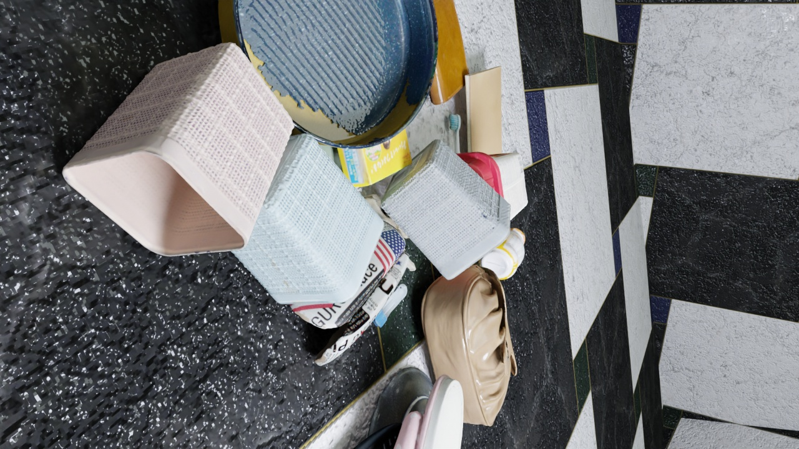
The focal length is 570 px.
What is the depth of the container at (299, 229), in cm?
45.8
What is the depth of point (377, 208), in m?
0.636
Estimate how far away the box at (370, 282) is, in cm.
56.6
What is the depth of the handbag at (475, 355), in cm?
74.8
